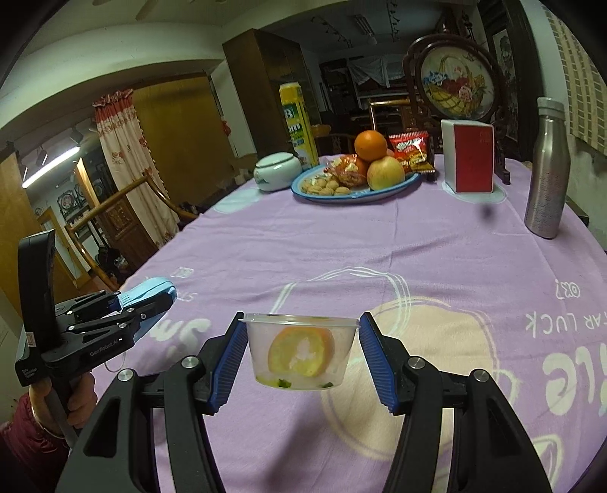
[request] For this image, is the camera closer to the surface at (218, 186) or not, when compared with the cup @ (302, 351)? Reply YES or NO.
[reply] NO
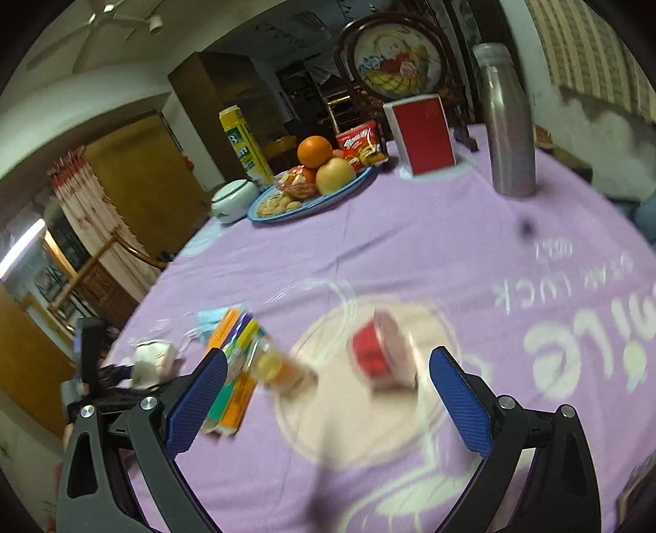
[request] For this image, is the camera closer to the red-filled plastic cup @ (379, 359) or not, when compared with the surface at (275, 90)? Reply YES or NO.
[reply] YES
